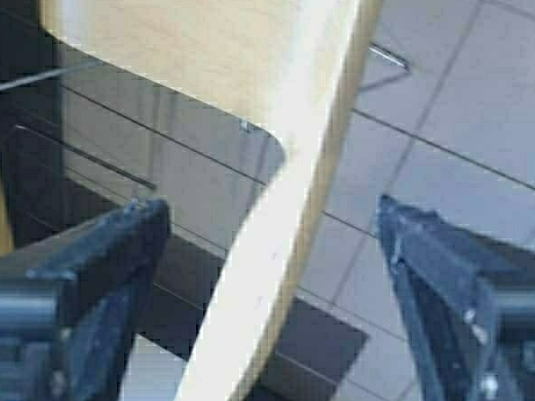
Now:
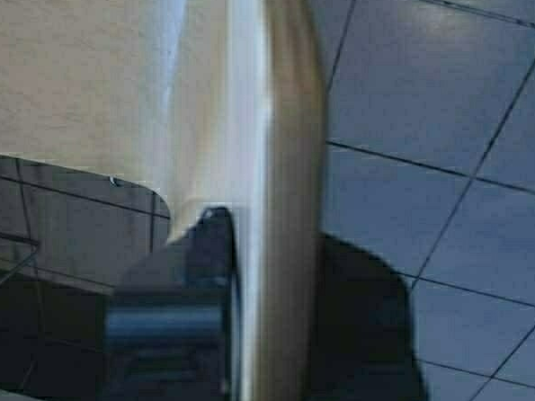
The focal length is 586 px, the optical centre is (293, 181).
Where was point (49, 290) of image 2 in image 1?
hidden
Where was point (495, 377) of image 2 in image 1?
out of view
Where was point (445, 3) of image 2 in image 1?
out of view
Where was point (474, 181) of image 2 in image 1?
out of view
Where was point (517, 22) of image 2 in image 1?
out of view
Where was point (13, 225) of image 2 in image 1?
[139, 167]
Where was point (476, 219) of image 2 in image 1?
out of view
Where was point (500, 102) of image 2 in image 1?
out of view
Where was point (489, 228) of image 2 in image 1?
out of view
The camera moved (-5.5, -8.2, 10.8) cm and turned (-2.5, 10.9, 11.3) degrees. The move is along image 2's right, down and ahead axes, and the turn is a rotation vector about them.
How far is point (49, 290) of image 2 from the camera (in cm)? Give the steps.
In image 1: hidden, so can't triangulate
Depth by eye ≈ 132.6 cm
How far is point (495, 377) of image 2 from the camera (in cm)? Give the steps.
In image 1: out of view, so can't triangulate
Depth by eye ≈ 143.1 cm
